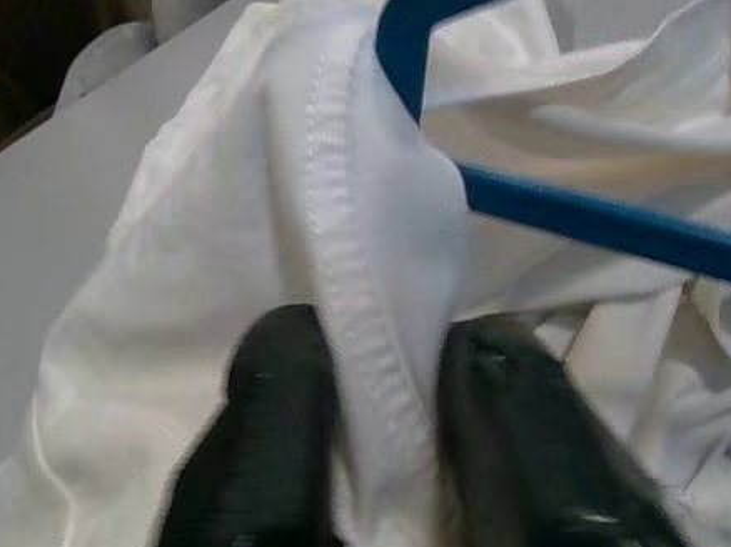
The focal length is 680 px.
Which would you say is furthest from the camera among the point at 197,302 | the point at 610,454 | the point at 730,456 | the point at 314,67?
the point at 730,456

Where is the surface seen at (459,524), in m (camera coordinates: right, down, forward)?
(0.011, 0.030, 0.081)

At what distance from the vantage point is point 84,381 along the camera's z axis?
13.8cm

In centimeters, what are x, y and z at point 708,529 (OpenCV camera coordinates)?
(7.9, 5.9, 15.7)

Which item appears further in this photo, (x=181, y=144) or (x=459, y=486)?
(x=181, y=144)

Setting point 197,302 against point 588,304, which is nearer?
point 197,302

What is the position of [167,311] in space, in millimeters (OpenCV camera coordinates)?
(-37, 7, 126)

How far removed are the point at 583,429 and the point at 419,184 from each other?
3.6cm

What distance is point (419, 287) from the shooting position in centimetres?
8.4

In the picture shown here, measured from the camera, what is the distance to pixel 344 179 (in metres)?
0.084

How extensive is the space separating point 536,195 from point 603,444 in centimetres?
3.2

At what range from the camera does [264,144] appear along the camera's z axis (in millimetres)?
95

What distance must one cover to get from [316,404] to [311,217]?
25 mm

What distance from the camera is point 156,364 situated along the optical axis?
130 millimetres

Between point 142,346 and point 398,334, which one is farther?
point 142,346

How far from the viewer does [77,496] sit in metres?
0.127

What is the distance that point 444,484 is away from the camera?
0.081 metres

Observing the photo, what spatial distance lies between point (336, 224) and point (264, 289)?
0.026 m

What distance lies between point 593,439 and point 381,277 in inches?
1.19

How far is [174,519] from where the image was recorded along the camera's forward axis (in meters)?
0.063

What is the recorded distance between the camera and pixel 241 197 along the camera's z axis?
4.08 inches

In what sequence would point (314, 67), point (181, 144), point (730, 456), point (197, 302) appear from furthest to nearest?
point (181, 144) → point (730, 456) → point (197, 302) → point (314, 67)
